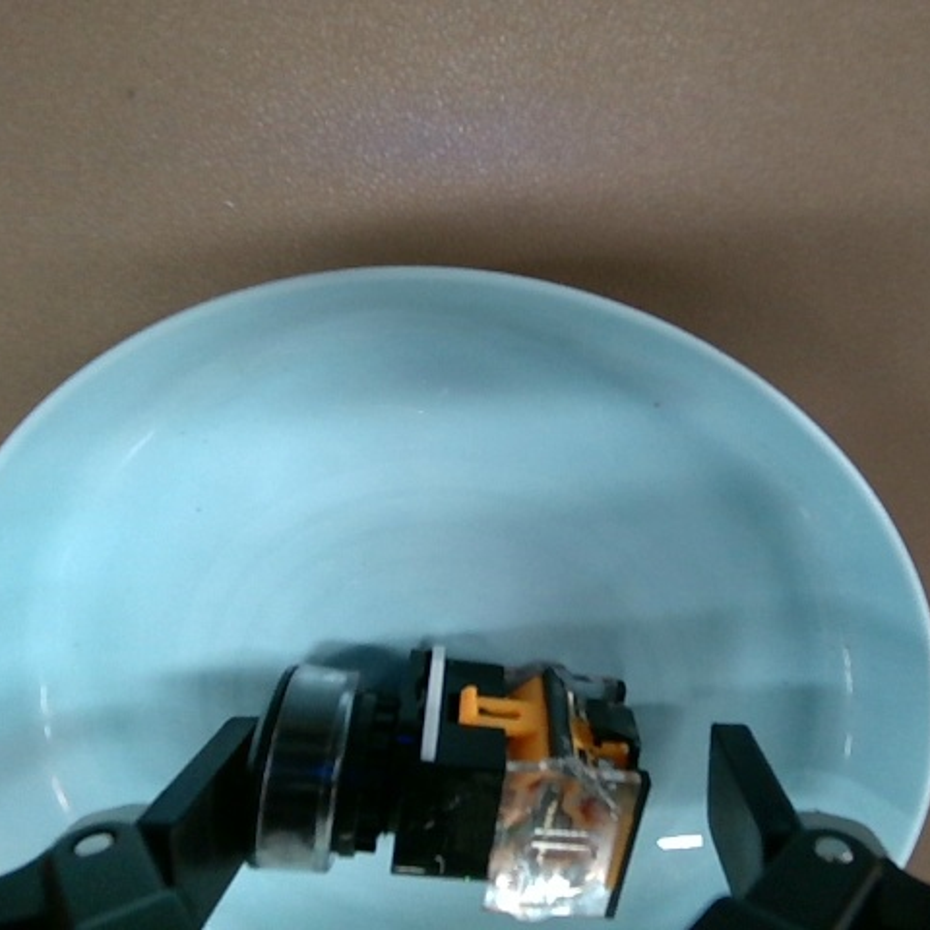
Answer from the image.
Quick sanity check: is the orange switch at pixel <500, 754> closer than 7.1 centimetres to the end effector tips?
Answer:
yes
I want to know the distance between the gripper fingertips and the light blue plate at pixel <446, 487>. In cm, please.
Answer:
It measures 6.3 centimetres.
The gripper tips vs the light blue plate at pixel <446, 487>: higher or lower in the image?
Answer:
The gripper tips are lower in the image.
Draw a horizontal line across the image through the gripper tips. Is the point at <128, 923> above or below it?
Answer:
In the image, the point at <128, 923> is below the gripper tips.
